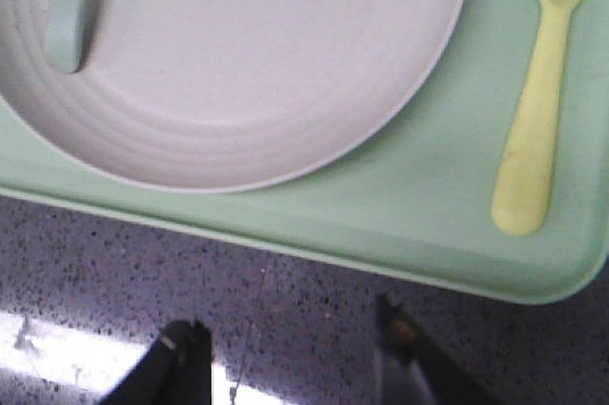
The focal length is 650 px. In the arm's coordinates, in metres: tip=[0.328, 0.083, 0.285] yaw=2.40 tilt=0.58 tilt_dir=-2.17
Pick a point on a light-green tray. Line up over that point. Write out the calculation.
Light-green tray: at (399, 209)
Where the gripper would land: (327, 341)
Offset right in the image ≈ 0.034 m
Offset up in the image ≈ 0.057 m
Image right, in the arm's axes = (cos(yaw), sin(yaw)) = (cos(2.40), sin(2.40)) = (-0.737, 0.675)
Image up, in the arm's axes = (-sin(yaw), cos(yaw)) = (-0.675, -0.737)
Move = offset right · image right + offset up · image up = 0.034 · (-0.737, 0.675) + 0.057 · (-0.675, -0.737) = (-0.064, -0.019) m
Target = tip + move = (0.328, 0.083) + (-0.064, -0.019) = (0.264, 0.064) m
Length of the move = √((-0.064)² + (-0.019)²) = 0.067 m
Lined up before moving (within 0.02 m)? 0.067 ≥ 0.02, so no
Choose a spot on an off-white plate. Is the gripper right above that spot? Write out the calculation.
Off-white plate: at (275, 17)
Where the gripper would land: (327, 341)
Offset right in the image ≈ -0.019 m
Offset up in the image ≈ 0.149 m
Image right, in the arm's axes = (cos(yaw), sin(yaw)) = (cos(2.40), sin(2.40)) = (-0.737, 0.675)
Image up, in the arm's axes = (-sin(yaw), cos(yaw)) = (-0.675, -0.737)
Move = offset right · image right + offset up · image up = -0.019 · (-0.737, 0.675) + 0.149 · (-0.675, -0.737) = (-0.087, -0.123) m
Target = tip + move = (0.328, 0.083) + (-0.087, -0.123) = (0.241, -0.040) m
Length of the move = √((-0.087)² + (-0.123)²) = 0.151 m
Lined up (within 0.02 m)? 0.151 ≥ 0.02, so no
